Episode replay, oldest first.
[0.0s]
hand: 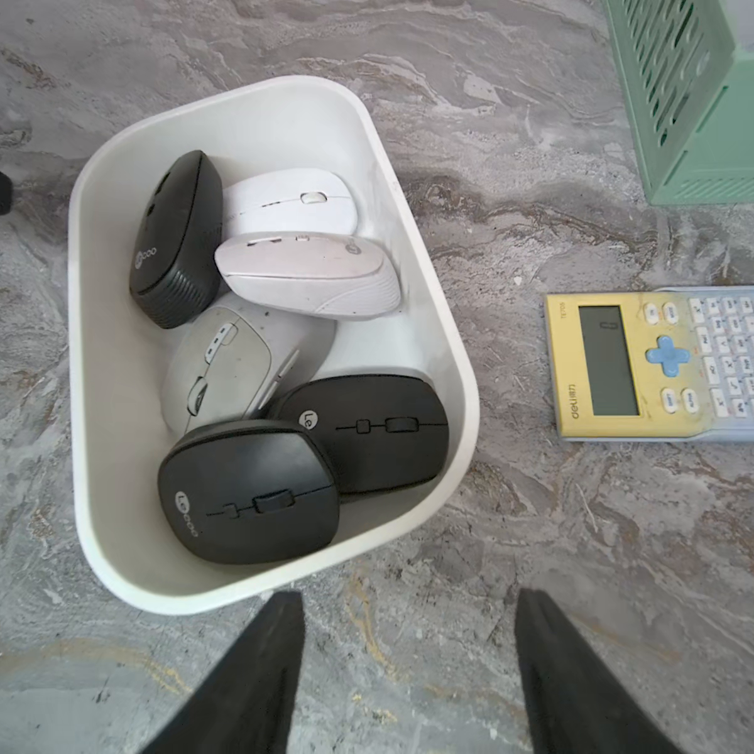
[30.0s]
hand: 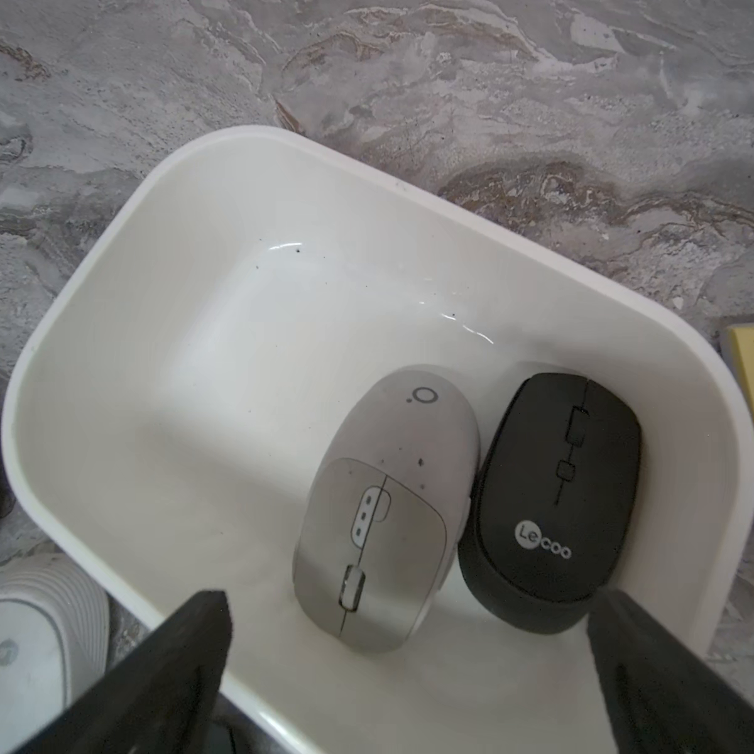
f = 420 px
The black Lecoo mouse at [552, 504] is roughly 6.0 centimeters across.
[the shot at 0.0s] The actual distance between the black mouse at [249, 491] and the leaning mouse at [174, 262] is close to 12.1 centimeters.
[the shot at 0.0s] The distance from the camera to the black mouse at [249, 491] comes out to 17.6 centimeters.
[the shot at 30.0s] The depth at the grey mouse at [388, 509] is 16.0 centimeters.
